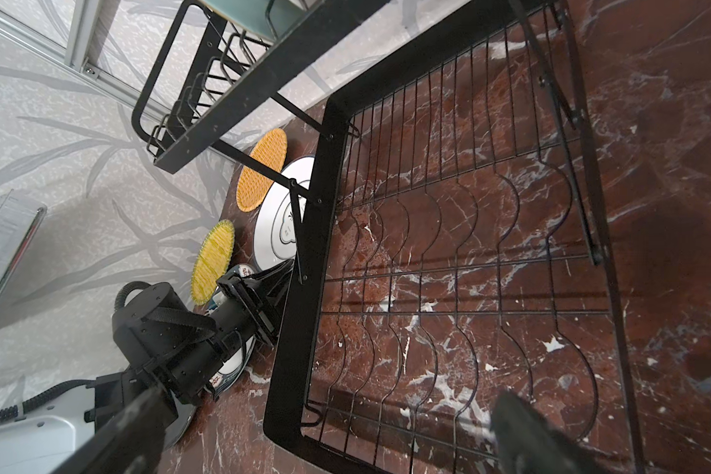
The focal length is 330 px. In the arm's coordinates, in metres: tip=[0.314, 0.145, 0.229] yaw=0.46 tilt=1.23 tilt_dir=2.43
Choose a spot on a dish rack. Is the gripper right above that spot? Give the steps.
Dish rack: at (455, 291)
Spot straight below the gripper: (567, 435)
Offset right in the picture ≈ -0.056 m
Offset up in the picture ≈ 0.109 m
Picture right, in the arm's axes = (cos(yaw), sin(yaw)) = (cos(0.46), sin(0.46)) = (0.896, 0.444)
Picture up, in the arm's axes = (-sin(yaw), cos(yaw)) = (-0.444, 0.896)
Move = offset right × picture right + offset up × picture up = -0.056 × (0.896, 0.444) + 0.109 × (-0.444, 0.896) = (-0.099, 0.073) m
Goal = tip + move = (0.314, 0.145) + (-0.099, 0.073) = (0.215, 0.218) m
Length of the move = √((-0.099)² + 0.073²) = 0.123 m
Lined up (within 0.02 m)? 0.123 ≥ 0.02, so no
